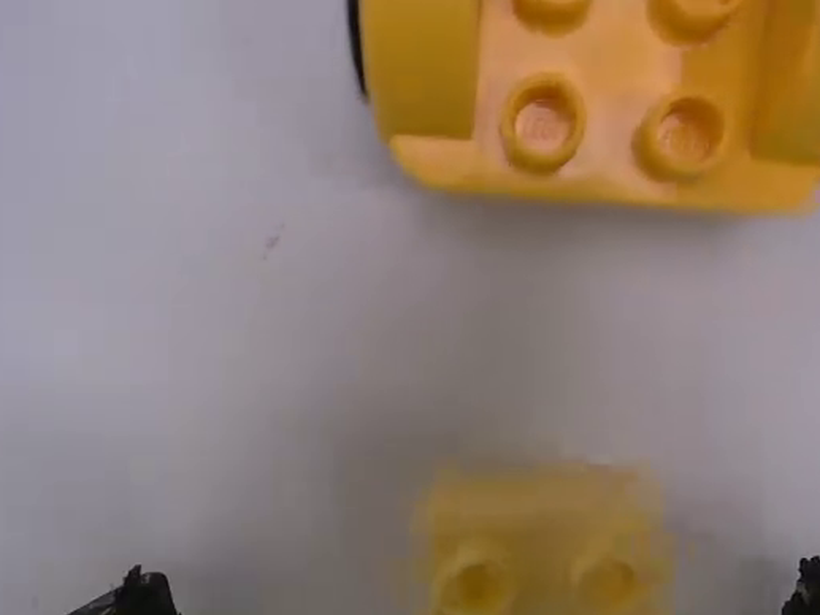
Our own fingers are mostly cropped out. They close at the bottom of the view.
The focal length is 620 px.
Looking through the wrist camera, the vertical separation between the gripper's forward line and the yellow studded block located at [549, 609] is 0.8 centimeters up.
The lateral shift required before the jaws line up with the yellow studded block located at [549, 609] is 1.0 centimeters to the right.
